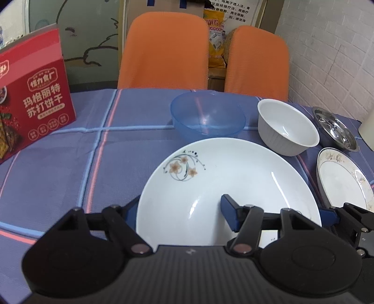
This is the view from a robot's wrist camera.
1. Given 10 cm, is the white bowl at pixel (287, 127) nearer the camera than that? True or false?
false
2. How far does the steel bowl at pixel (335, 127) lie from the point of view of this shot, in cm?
30.0 cm
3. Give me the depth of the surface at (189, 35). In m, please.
0.566 m
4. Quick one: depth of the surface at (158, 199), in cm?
13.3 cm
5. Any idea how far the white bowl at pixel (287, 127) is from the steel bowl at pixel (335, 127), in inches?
6.6 in
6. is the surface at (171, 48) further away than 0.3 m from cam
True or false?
true
